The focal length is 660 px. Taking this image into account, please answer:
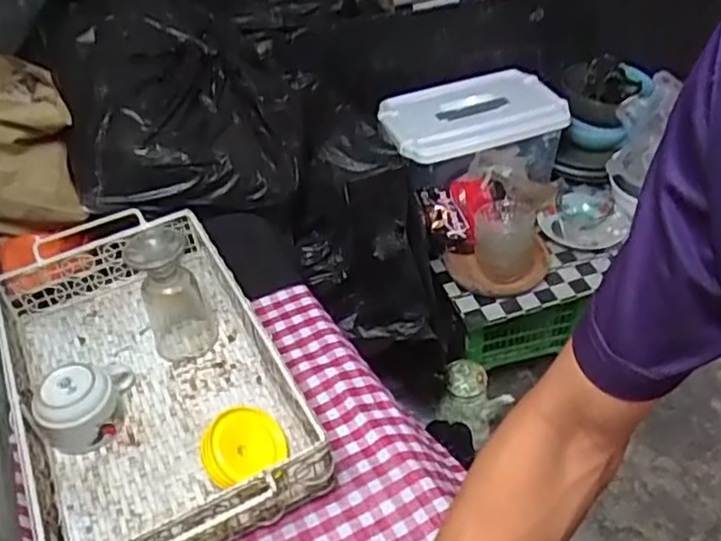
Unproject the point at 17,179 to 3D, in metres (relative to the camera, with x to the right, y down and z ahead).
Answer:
(-0.432, -0.115, 0.834)

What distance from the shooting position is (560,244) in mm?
1367

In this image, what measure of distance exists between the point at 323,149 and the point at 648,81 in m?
0.80

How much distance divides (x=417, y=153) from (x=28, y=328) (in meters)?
0.81

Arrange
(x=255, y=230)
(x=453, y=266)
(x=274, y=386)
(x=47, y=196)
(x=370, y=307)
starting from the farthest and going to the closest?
(x=453, y=266)
(x=370, y=307)
(x=255, y=230)
(x=47, y=196)
(x=274, y=386)

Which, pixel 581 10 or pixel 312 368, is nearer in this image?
pixel 312 368

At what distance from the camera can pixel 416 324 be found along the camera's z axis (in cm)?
117.8

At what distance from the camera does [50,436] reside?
0.67 m

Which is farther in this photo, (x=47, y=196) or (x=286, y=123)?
(x=286, y=123)

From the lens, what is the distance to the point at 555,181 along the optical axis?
1460 millimetres

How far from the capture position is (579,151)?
145.3 cm

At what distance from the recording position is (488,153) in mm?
1361

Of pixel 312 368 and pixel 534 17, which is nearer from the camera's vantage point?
pixel 312 368

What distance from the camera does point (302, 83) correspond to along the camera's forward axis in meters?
1.28

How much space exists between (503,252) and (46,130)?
78.7 cm

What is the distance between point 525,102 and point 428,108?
8.52 inches

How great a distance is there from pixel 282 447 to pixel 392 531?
5.17 inches

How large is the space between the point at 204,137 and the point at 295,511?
537 mm

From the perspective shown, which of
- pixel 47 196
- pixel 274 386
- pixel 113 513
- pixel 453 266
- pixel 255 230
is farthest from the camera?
pixel 453 266

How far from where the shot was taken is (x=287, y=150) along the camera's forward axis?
997 mm

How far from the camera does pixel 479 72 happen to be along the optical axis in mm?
1511

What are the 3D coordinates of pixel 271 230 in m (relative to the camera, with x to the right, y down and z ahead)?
(-0.132, -0.059, 0.988)

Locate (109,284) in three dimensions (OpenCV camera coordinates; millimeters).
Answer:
(-312, 17, 825)
